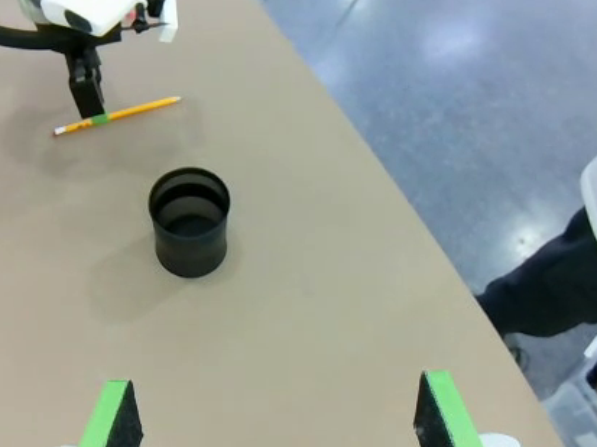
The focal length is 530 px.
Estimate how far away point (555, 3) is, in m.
2.66
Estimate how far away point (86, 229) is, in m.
0.60
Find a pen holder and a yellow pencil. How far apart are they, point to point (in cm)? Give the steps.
Pen holder: pixel (190, 201), depth ≈ 57.1 cm
Yellow pencil: pixel (171, 100), depth ≈ 69.7 cm
Gap across the image ≈ 15.7 cm
Depth gap = 69.7 − 57.1 = 12.6 cm
Straight-line distance = √(gap across the image² + depth gap²) = √(15.7² + 12.6²) = 20.1 cm
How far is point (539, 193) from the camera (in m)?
1.92
